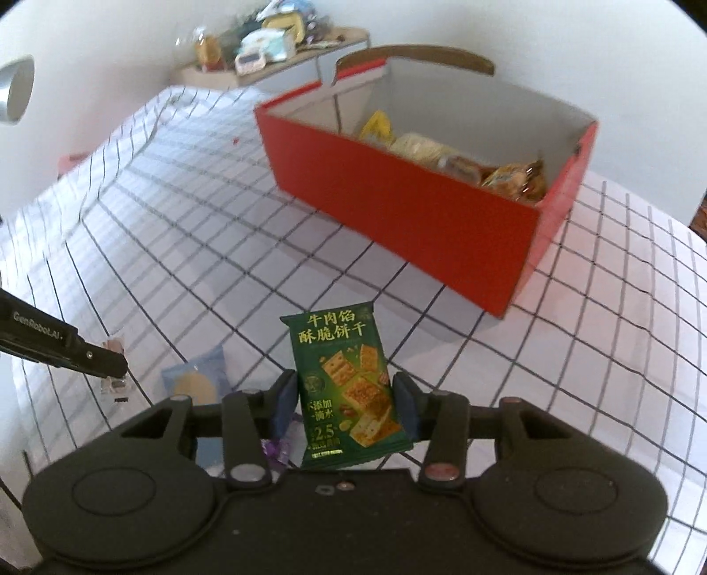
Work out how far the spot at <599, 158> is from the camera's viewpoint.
approx. 0.749m

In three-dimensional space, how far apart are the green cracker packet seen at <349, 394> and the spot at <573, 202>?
approx. 0.335m

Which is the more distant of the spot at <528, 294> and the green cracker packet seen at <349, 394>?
the spot at <528, 294>

